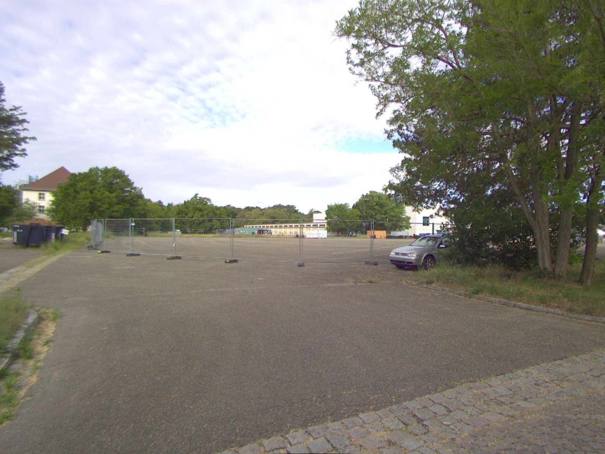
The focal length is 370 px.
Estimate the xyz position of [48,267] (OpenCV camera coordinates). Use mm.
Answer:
(-9192, 1405, 13835)

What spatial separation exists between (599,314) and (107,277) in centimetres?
1226

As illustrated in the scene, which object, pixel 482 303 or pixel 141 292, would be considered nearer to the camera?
pixel 482 303

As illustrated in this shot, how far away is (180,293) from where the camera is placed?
28.7 feet

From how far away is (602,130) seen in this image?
656 cm

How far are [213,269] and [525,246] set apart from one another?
10.6 metres

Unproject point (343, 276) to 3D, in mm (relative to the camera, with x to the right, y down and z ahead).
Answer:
(1402, 1596, 12466)

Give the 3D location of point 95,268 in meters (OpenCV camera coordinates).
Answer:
(-7.31, 1.41, 13.41)

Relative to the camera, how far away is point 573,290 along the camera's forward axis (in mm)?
8218

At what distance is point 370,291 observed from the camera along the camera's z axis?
923 centimetres

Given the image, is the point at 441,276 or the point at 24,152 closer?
the point at 441,276

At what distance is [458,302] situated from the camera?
8084mm

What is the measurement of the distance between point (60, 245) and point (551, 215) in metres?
28.2

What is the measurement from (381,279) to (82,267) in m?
10.6

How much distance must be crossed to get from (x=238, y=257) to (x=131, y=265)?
5686 millimetres

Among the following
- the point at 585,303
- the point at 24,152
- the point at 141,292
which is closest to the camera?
the point at 585,303

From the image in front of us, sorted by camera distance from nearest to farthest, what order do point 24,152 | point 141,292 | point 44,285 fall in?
1. point 141,292
2. point 44,285
3. point 24,152

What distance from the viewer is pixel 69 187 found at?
6793 cm

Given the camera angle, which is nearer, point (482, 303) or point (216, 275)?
point (482, 303)

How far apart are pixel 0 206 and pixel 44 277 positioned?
8278 cm

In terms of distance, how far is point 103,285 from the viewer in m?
9.89

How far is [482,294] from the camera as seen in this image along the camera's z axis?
28.8 ft

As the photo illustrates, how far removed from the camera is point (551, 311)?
7.28 m
